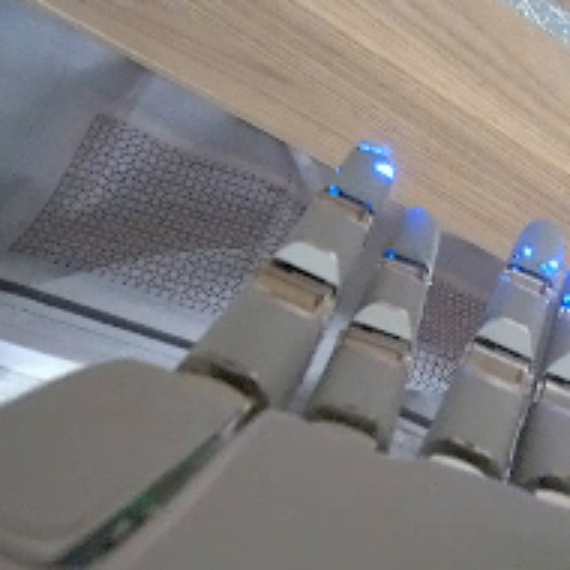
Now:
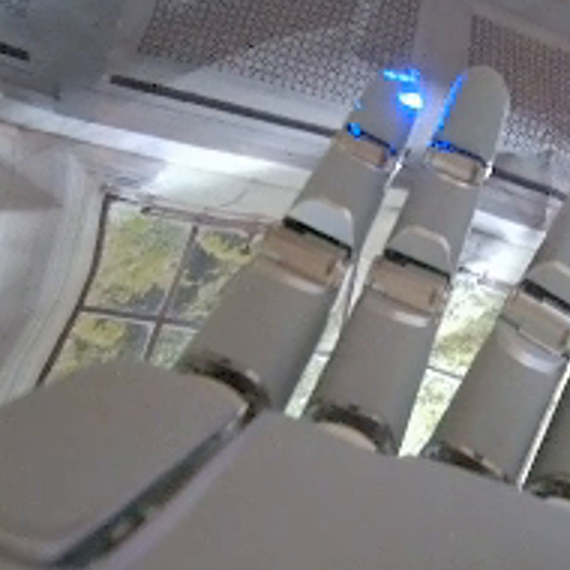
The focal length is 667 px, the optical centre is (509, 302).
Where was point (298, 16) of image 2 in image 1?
[201, 234]
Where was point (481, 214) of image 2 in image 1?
hidden
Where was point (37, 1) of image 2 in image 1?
out of view
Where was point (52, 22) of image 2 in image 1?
out of view
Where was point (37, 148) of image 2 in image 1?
out of view
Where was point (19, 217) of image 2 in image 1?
out of view
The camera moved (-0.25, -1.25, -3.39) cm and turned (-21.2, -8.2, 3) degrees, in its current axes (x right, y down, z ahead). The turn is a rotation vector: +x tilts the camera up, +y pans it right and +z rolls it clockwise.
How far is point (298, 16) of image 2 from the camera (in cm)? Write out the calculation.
In image 1: (201, 234)
Lens distortion: small, but non-square pixels can throw off triangulation
Depth by eye ≈ 43.8 cm
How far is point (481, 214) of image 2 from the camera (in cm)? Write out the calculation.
In image 1: hidden, so can't triangulate
Depth by eye ≈ 46.6 cm
